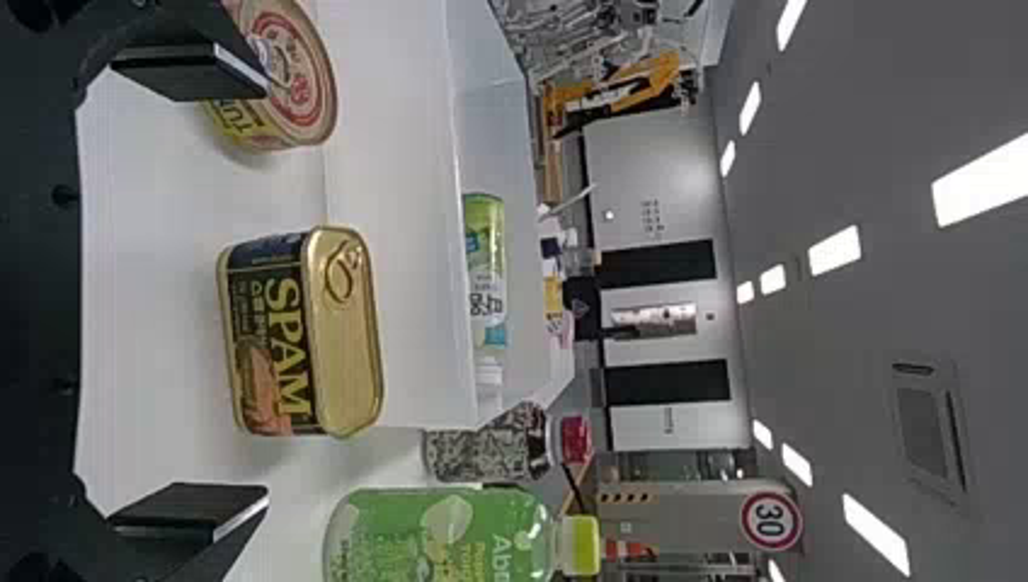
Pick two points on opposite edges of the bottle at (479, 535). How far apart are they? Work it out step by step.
Actual size ≈ 15.8 cm
Edges: (326, 535), (597, 535)
Size in pixels = 597 − 326 = 271 px
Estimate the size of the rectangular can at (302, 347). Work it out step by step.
Actual size ≈ 9.1 cm
Edges: (290, 236), (312, 431)
Size in pixels = √((312 − 290)² + (431 − 236)²) = 196 px
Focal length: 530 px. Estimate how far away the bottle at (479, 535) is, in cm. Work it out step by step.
Depth = focal length × actual size / size in pixels = 530 × 15.8 / 271 = 30.9 cm
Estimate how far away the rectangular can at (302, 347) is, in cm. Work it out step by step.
Depth = focal length × actual size / size in pixels = 530 × 9.1 / 196 = 24.6 cm
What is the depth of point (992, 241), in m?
2.662
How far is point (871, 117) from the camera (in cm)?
382.1
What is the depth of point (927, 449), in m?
3.474
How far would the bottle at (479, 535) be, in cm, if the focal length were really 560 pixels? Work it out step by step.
Depth = focal length × actual size / size in pixels = 560 × 15.8 / 271 = 32.6 cm
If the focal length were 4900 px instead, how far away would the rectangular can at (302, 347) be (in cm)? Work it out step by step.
Depth = focal length × actual size / size in pixels = 4900 × 9.1 / 196 = 227.5 cm
